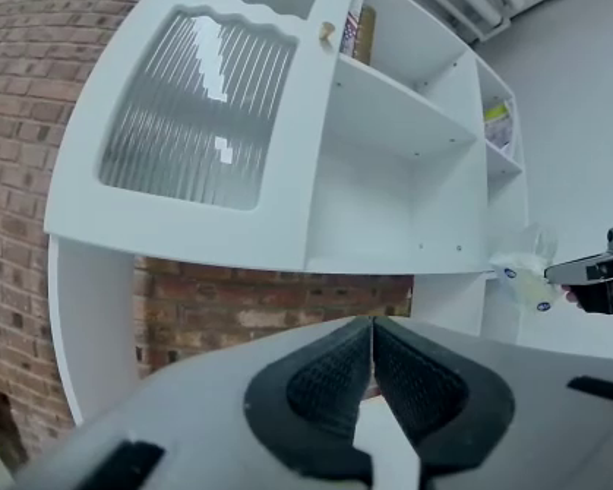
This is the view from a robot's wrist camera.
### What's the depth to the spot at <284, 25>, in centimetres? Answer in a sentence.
The spot at <284, 25> sits about 22.3 cm away.

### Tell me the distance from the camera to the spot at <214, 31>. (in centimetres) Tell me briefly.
About 20.9 cm from the camera.

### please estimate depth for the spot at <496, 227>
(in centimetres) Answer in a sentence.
The spot at <496, 227> sits about 55.3 cm away.

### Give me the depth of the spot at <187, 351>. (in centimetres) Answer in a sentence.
I'd say 53.2 cm.

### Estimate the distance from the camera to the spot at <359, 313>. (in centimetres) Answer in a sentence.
It's 65.7 cm away.

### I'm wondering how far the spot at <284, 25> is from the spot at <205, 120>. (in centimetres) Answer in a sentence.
It comes to 17.5 cm.

